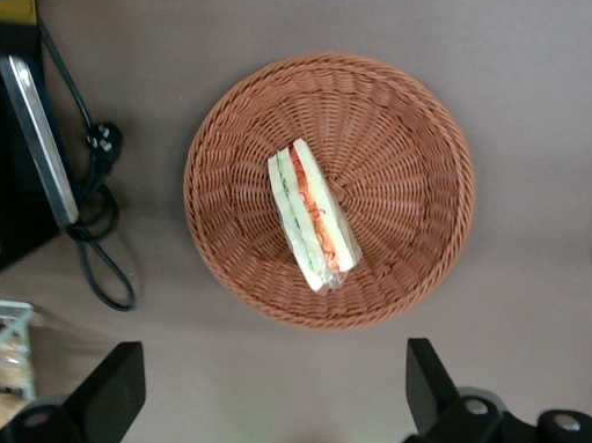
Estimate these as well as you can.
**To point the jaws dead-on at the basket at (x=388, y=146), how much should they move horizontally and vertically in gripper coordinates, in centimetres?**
7.2 cm to the right / 5.4 cm up

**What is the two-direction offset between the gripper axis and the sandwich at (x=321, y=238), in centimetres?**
0.2 cm to the right / 2.6 cm down

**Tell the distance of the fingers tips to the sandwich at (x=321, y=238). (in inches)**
9.8 in

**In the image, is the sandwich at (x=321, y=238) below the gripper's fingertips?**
no

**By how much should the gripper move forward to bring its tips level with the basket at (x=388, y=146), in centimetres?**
32.7 cm

